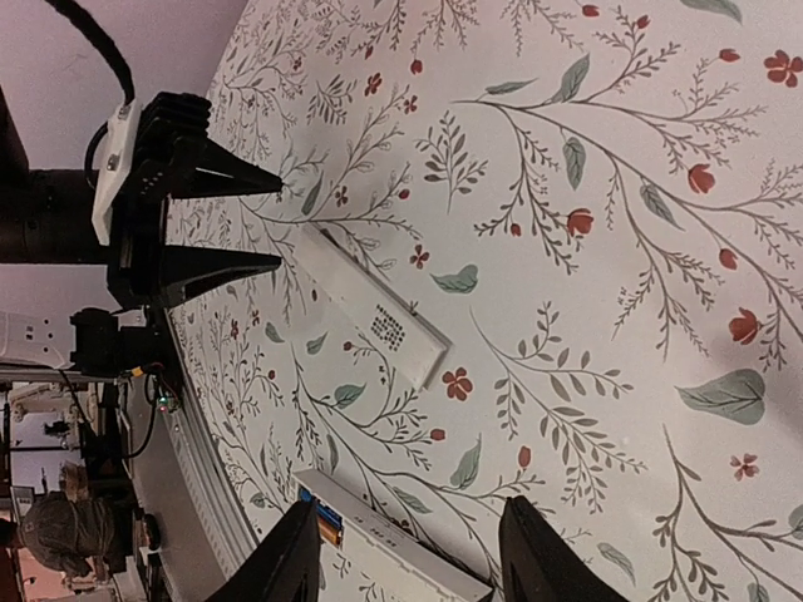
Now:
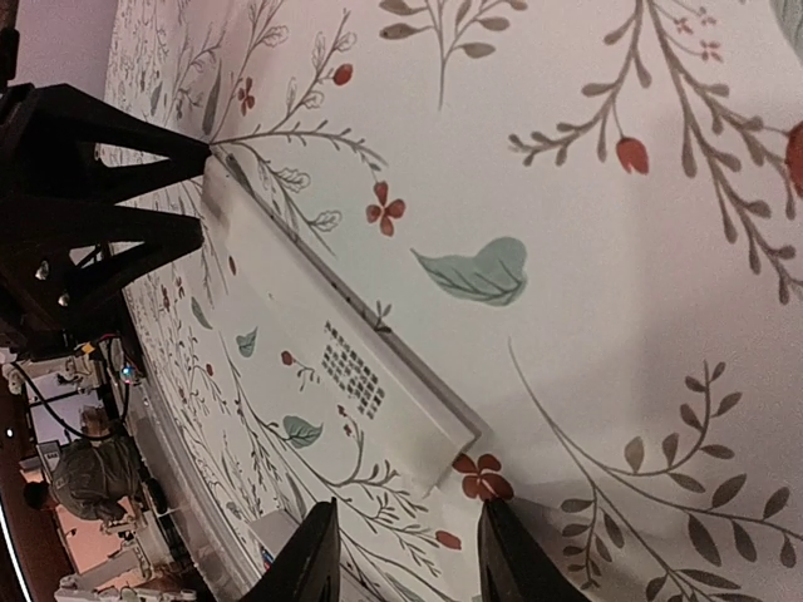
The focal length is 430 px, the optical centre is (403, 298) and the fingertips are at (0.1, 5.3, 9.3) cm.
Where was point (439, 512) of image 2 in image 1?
[434, 416]
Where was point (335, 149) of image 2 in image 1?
[396, 230]
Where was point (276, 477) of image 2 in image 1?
[317, 442]
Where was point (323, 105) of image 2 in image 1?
[391, 208]
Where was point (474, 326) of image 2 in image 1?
[456, 304]
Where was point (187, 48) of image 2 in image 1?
[291, 156]
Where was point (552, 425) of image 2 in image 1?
[487, 342]
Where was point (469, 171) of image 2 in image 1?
[457, 239]
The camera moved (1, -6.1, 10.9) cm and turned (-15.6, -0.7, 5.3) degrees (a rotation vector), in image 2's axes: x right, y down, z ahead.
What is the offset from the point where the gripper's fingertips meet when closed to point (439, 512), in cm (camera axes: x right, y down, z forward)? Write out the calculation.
Match in image 1: (434, 416)
Lens distortion: significant, but it mostly cancels in the depth
Corrected for the turn = (434, 416) rotated by (15.6, 0.7, -5.3) degrees = (443, 293)
Disparity in y = 293 - 512 = -219 px
Pixels from centre = 293 - 298 = -5 px
Depth = (focal length * move down - pixels from centre * move ahead) / disparity = (430 * (-6.1) - (-5) * 10.9) / (-219) = (-2623 - (-54.5)) / (-219) = -2568.5 / (-219) = 11.7 cm
Right of the camera: about 1.1 cm
Down from the camera: about 6.4 cm
From the fingertips = (right, down, depth) - fingertips = (1.1, 6.4, 11.7) - (0.1, 5.3, 9.3) = (1.0, 1.1, 2.4) cm
Would closing now pinch that exact spot? no
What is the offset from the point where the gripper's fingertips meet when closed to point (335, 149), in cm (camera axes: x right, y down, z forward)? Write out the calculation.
Match in image 1: (396, 230)
Lens distortion: small
Corrected for the turn = (396, 230) rotated by (15.6, 0.7, -5.3) degrees = (388, 102)
Disparity in x = 388 - 335 = 53 px
Pixels from centre = 388 - 403 = -15 px
Depth = (focal length * move right - pixels from centre * move ahead) / disparity = (430 * 1 - (-15) * 10.9) / 53 = (430 - (-163.5)) / 53 = 593.5 / 53 = 11.2 cm
Right of the camera: about -1.9 cm
Down from the camera: about -4.1 cm
From the fingertips = (right, down, depth) - fingertips = (-1.9, -4.1, 11.2) - (0.1, 5.3, 9.3) = (-2.0, -9.4, 1.9) cm
Would closing now pinch that exact spot? no
